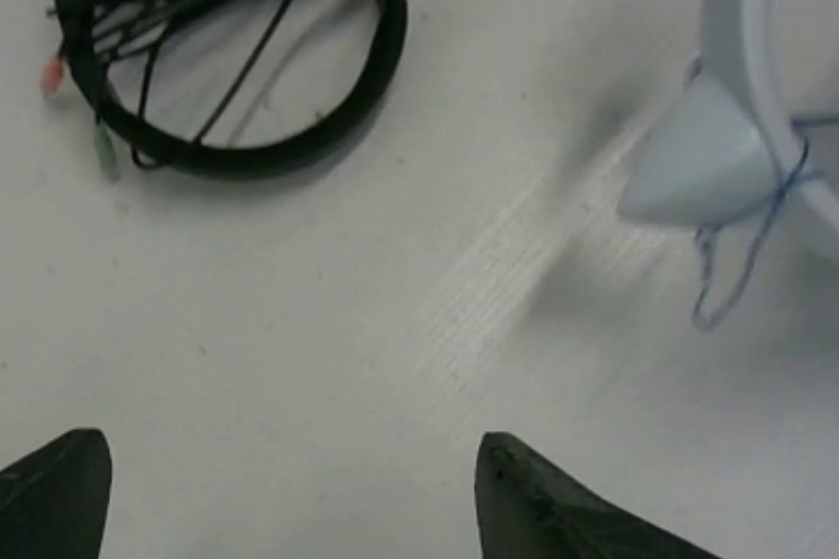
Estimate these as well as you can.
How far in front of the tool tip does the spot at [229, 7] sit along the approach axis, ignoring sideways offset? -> 32.9 cm
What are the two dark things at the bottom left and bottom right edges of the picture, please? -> Gripper fingers
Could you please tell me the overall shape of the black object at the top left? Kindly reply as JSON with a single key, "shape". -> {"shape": "ring"}
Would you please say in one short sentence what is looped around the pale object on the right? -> A thin blue string is looped around the pale object.
